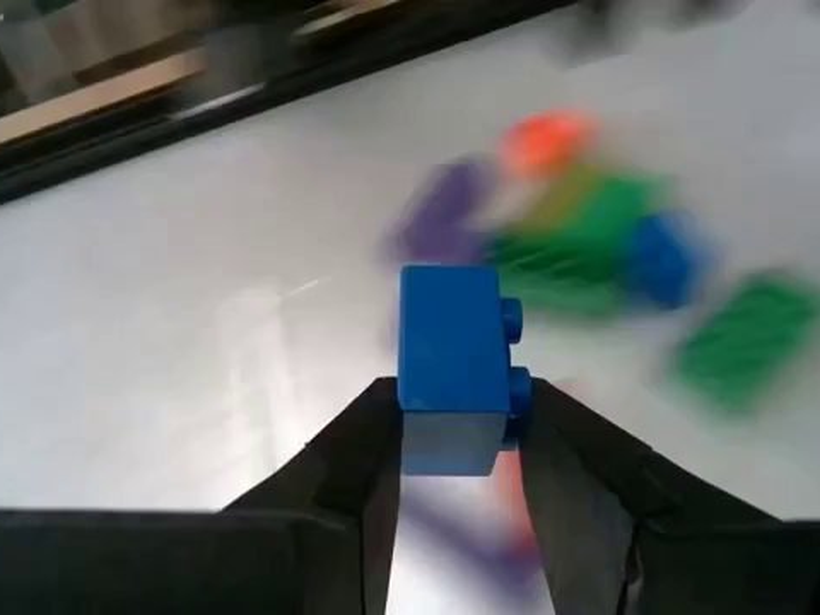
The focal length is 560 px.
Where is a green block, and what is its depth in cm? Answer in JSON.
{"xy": [737, 351], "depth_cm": 22.6}
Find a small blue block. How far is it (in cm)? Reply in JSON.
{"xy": [665, 258], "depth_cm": 23.5}
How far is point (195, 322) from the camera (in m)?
0.312
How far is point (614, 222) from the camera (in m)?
0.271
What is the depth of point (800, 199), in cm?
27.4
